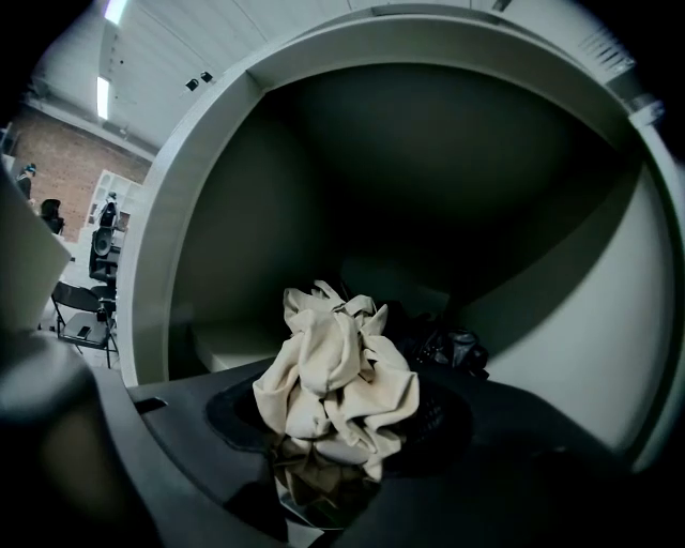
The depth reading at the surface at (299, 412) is 8 cm.
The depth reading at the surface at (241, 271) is 13 cm.
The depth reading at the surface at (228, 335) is 12 cm.
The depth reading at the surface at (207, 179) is 8 cm.
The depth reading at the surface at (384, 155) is 13 cm.
